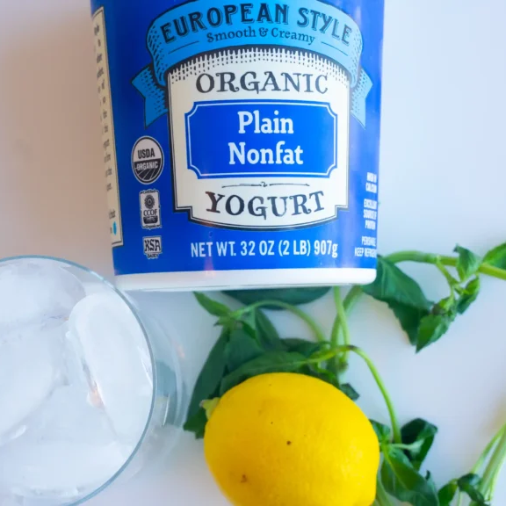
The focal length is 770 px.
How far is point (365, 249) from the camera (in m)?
0.248
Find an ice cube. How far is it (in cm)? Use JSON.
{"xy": [1, 305], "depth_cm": 26.3}
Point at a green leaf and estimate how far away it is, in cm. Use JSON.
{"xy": [279, 295], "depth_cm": 28.7}
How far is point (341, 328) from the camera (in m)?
0.292
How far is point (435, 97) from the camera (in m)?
0.289
